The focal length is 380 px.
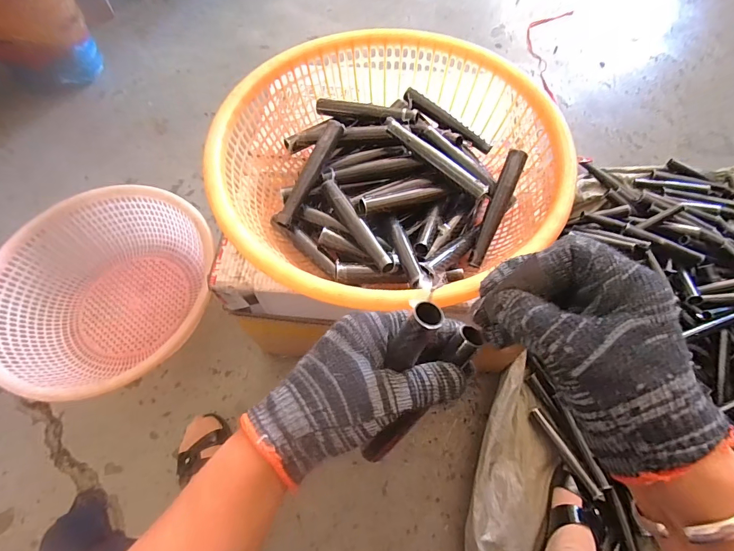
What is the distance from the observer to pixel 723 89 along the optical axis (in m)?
1.063

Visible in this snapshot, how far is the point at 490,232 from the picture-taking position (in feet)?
1.517

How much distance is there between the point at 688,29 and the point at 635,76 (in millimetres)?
293

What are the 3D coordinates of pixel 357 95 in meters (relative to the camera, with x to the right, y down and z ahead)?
(-0.014, -0.270, 0.575)

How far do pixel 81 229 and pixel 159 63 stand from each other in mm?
609

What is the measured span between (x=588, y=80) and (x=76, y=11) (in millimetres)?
1377

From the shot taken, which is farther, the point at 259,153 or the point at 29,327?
the point at 29,327

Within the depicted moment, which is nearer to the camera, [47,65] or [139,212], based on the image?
[139,212]

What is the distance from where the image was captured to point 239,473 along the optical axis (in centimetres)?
20.2

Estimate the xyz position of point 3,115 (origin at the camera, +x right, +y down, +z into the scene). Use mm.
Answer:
(-953, -420, 1026)

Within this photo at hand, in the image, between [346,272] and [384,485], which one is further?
[384,485]

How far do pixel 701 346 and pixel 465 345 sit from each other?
2.354 feet

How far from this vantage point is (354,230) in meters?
0.448

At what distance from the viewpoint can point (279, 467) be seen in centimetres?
20.5

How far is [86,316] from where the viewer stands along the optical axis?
78.9 cm

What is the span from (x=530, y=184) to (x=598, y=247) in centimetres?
30.9

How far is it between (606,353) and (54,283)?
0.955 metres

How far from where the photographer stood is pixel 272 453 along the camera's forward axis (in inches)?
7.94

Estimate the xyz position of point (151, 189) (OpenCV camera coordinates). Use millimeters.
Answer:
(-423, -169, 763)

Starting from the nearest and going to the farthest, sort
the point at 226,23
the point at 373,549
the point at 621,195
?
the point at 373,549 < the point at 621,195 < the point at 226,23

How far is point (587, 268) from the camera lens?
0.669 feet

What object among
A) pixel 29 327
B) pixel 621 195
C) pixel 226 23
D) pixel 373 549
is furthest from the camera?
pixel 226 23

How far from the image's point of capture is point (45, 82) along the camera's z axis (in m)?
1.031
